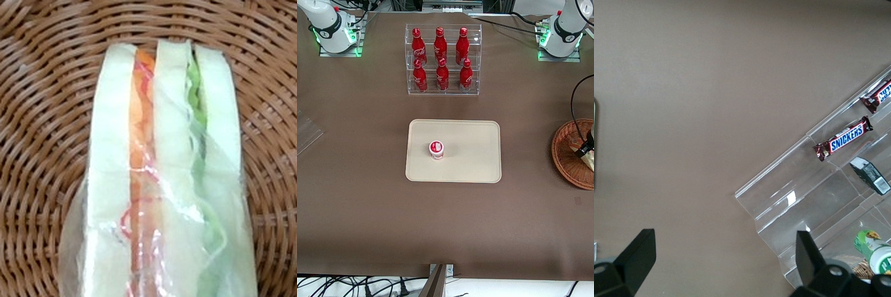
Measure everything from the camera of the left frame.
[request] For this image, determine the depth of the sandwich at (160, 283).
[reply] It's roughly 13.6 centimeters from the lens.
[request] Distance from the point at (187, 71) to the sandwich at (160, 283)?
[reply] Just about 8.2 centimeters.
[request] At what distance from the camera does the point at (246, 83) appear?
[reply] That's 21.4 centimeters.
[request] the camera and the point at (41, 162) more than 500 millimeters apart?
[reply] no
